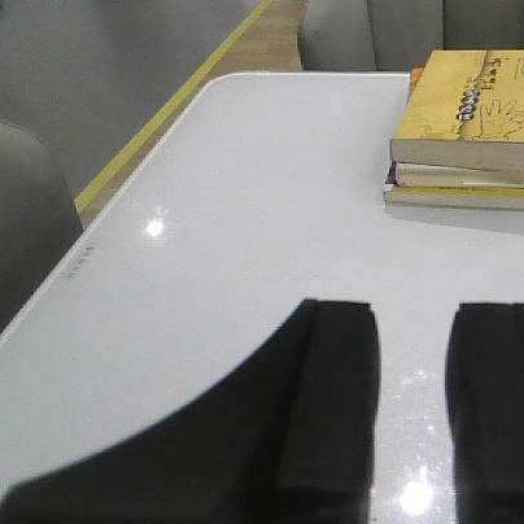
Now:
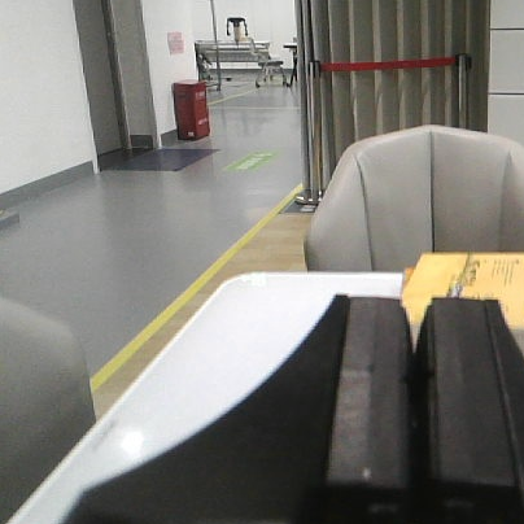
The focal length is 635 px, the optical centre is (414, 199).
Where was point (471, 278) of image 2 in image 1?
[490, 79]
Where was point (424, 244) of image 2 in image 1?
[434, 36]
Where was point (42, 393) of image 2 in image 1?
[15, 209]
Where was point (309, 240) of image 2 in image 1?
[302, 33]
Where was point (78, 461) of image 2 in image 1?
[50, 292]
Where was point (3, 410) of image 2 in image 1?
out of view
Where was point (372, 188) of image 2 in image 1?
out of view
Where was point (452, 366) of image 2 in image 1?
on the gripper
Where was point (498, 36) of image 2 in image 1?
out of view
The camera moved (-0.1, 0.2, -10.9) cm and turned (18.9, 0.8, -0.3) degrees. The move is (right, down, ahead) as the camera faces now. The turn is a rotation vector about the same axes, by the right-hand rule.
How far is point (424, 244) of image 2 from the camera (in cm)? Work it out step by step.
In image 1: (434, 36)
Lens distortion: small
Without the rotation = (434, 36) rotated by (-18.9, -0.8, 0.3) degrees = (425, 249)
Parallax in y = 249 - 244 = 5 px, too small to triangulate
Depth ≈ 121.9 cm
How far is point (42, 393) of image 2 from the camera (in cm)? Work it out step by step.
In image 1: (15, 209)
Lens distortion: small
Without the rotation = (15, 209) rotated by (-18.9, -0.8, 0.3) degrees = (-24, 426)
Parallax in x = -24 - 42 = -66 px
Pixels from centre = -24 - 414 = -438 px
Depth = (focal length * move right - pixels from centre * move ahead) / parallax = (635 * (-0.1) - (-438) * (-10.9)) / (-66) = (-63.5 - 4774.2) / (-66) = -4837.7 / (-66) = 73.3 cm
